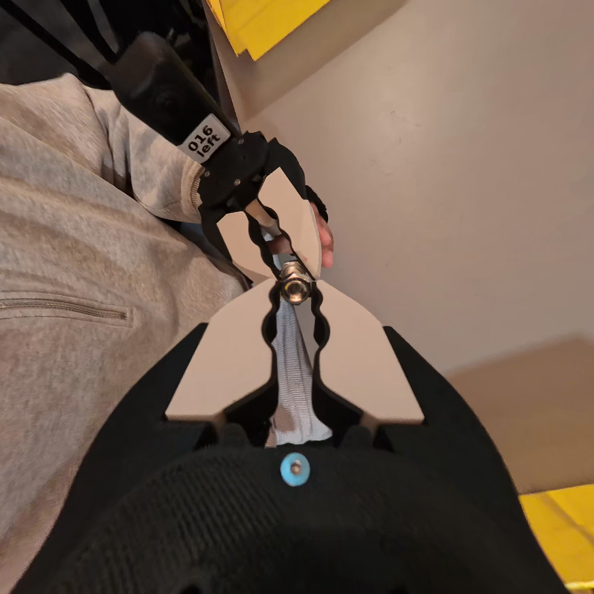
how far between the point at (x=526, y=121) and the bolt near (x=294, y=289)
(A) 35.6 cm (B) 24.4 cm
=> A
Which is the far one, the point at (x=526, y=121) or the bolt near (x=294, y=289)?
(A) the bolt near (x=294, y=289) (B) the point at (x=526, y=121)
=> B
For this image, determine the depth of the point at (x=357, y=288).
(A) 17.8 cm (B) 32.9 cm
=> B
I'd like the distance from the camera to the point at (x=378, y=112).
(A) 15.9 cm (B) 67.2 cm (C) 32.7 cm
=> C
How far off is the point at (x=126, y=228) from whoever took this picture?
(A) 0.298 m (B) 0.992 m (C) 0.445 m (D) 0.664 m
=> A
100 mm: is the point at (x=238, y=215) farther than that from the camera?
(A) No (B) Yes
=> B
